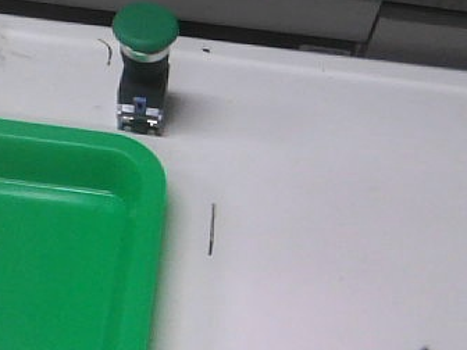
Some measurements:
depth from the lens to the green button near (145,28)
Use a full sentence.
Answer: Relative to the camera, the green button near (145,28) sits at a depth of 39 cm.
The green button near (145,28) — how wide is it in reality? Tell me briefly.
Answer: Edge to edge, the green button near (145,28) spans 4 cm.
